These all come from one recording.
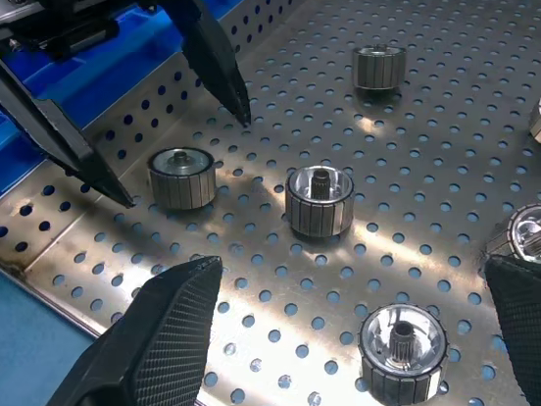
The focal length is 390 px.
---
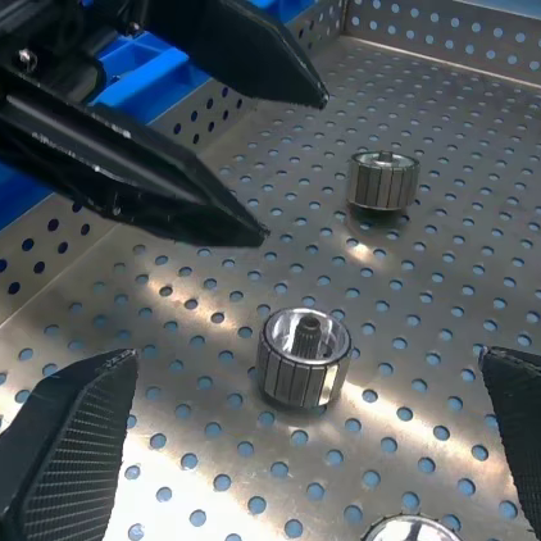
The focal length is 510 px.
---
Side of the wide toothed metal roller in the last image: right.
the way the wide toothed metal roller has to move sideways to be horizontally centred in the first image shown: right.
